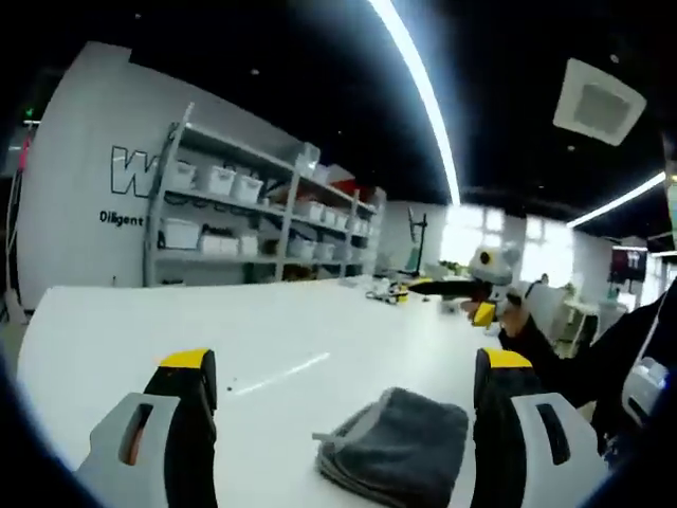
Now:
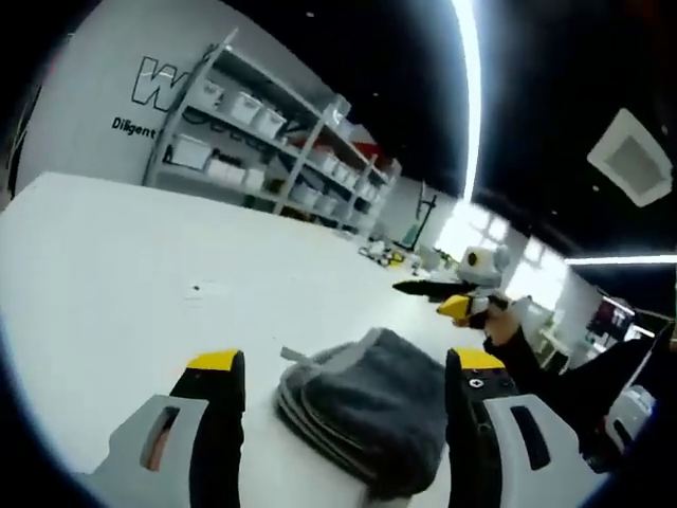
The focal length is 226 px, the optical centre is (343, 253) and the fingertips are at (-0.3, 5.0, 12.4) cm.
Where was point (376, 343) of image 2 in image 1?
[388, 403]
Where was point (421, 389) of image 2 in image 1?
[434, 435]
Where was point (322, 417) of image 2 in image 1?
[354, 474]
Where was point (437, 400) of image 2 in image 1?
[448, 442]
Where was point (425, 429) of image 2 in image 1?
[439, 466]
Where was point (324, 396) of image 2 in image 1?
[353, 460]
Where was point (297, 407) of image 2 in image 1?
[335, 469]
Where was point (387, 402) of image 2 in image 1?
[404, 453]
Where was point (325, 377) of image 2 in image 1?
[350, 447]
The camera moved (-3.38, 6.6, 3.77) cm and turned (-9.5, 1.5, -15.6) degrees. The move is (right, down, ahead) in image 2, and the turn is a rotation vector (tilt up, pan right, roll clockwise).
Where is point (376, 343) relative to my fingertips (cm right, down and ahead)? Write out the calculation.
In image 1: (388, 403)
Lens distortion: large, but it mostly cancels out here
Without the rotation = (388, 403) rotated by (9.5, -1.5, 15.6) degrees = (345, 359)
Disparity in x = 345 - 376 = -31 px
Pixels from centre = 345 - 343 = 2 px
Depth = (focal length * move right - pixels from centre * move ahead) / disparity = (226 * (-3.38) - 2 * 3.77) / (-31) = (-763.88 - 7.54) / (-31) = -771.42 / (-31) = 24.9 cm
Right of the camera: about 3.9 cm
Down from the camera: about 10.5 cm
From the fingertips = (right, down, depth) - fingertips = (3.9, 10.5, 24.9) - (-0.3, 5.0, 12.4) = (4.2, 5.5, 12.5) cm
If I closed now, would that point be between the fingertips? no
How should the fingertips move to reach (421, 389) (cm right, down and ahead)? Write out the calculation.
In image 1: (434, 435)
Lens distortion: large, but it mostly cancels out here
Without the rotation = (434, 435) rotated by (9.5, -1.5, 15.6) degrees = (376, 394)
Disparity in x = 376 - 421 = -45 px
Pixels from centre = 376 - 343 = 33 px
Depth = (focal length * move right - pixels from centre * move ahead) / disparity = (226 * (-3.38) - 33 * 3.77) / (-45) = (-763.88 - 124.41) / (-45) = -888.29 / (-45) = 19.7 cm
Right of the camera: about 8.3 cm
Down from the camera: about 14.4 cm
From the fingertips = (right, down, depth) - fingertips = (8.3, 14.4, 19.7) - (-0.3, 5.0, 12.4) = (8.6, 9.4, 7.3) cm
If I closed now, would that point be between the fingertips? no
